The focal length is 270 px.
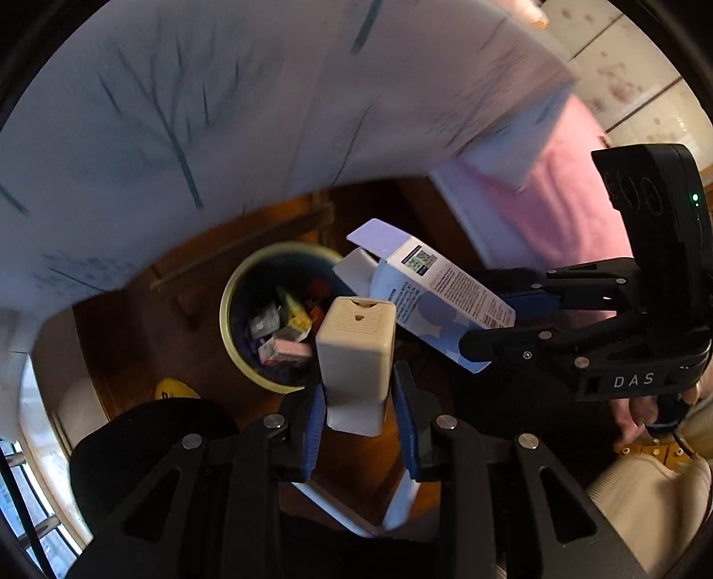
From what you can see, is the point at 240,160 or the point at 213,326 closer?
the point at 240,160

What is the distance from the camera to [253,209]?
18.0cm

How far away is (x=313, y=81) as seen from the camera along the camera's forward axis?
94mm

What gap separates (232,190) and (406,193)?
22.56 inches

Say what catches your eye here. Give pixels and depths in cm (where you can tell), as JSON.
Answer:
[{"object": "beige plastic box", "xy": [356, 348], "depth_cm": 8.7}, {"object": "pink bedcover", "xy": [548, 201], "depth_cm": 32.8}, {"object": "round bin", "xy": [231, 285], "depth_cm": 38.7}, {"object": "floor", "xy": [133, 330], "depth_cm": 51.5}, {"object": "tablecloth", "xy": [200, 112], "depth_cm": 7.8}, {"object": "dark shoe", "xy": [147, 437]}]

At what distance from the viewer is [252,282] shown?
459 millimetres

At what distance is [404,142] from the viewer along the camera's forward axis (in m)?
0.19

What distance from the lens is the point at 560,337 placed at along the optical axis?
0.09 meters

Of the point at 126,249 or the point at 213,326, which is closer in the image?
the point at 126,249

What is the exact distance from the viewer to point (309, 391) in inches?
3.74

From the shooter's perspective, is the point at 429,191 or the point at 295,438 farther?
the point at 429,191

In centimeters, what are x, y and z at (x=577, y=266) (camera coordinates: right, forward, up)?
(14.8, 13.8, 2.3)

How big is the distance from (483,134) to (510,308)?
0.741 feet

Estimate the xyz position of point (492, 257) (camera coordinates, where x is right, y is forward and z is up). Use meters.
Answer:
(0.270, 0.488, 0.085)

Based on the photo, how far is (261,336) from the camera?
1.772 ft

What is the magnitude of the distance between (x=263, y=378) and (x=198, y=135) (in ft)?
1.14

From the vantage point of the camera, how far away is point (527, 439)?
6.2 centimetres

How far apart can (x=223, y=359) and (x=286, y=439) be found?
0.59 metres
